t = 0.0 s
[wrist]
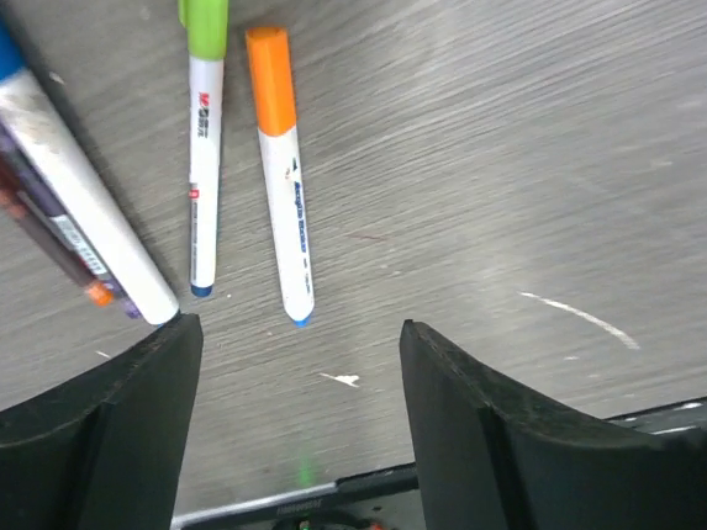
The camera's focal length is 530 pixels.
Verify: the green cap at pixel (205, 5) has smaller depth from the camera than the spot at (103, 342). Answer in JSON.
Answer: {"result": true}
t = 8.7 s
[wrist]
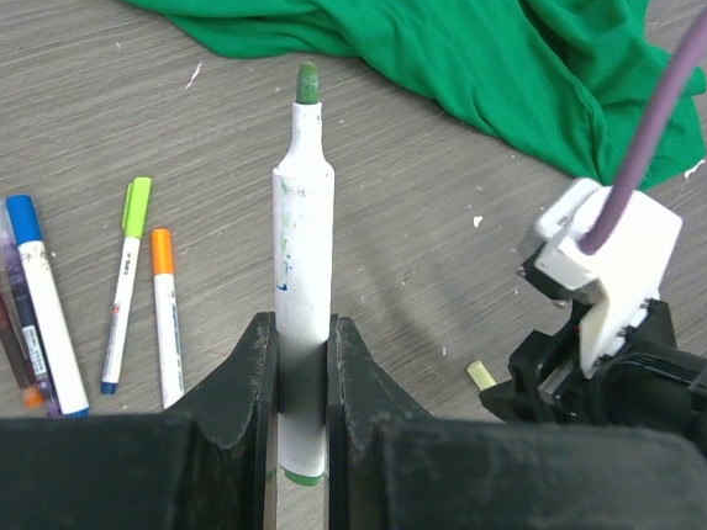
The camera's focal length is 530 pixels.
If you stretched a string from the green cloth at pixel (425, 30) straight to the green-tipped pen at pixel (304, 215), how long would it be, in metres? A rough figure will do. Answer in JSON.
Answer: {"result_m": 0.35}
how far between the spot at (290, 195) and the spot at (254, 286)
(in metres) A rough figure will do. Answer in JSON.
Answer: {"result_m": 0.26}
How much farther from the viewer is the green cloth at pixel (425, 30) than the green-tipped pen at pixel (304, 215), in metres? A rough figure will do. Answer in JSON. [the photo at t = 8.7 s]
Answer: {"result_m": 0.30}
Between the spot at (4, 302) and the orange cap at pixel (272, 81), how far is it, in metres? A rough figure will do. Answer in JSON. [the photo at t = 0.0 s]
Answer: {"result_m": 0.16}
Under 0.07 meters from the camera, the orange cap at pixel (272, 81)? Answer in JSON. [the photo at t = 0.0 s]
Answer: {"result": false}
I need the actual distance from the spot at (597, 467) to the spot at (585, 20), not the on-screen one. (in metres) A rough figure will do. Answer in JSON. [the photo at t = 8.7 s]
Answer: {"result_m": 0.52}
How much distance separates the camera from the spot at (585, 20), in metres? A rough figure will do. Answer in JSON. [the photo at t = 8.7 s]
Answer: {"result_m": 0.47}
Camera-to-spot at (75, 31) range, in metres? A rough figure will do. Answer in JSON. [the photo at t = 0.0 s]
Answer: {"result_m": 0.15}
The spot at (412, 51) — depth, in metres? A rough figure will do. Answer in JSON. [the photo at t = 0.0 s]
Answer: {"result_m": 0.17}
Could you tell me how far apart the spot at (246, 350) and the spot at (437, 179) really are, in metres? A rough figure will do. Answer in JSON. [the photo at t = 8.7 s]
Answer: {"result_m": 0.34}
